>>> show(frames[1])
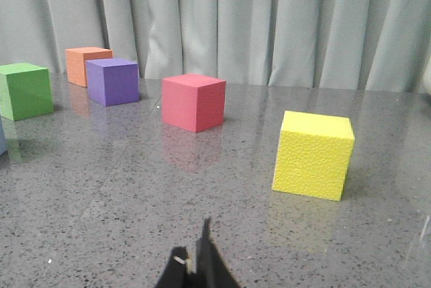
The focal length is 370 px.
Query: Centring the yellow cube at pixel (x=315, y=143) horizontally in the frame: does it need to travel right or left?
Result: left
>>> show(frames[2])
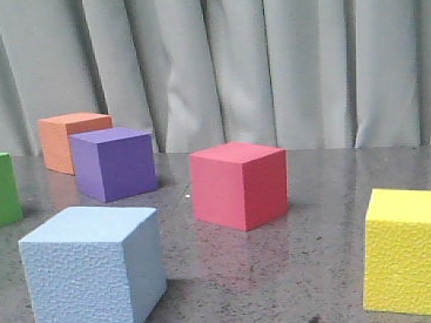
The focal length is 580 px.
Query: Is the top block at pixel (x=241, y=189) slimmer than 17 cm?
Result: yep
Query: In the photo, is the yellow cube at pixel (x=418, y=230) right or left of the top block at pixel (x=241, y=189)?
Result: right
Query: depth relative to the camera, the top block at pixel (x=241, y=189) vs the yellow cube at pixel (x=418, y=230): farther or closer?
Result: farther
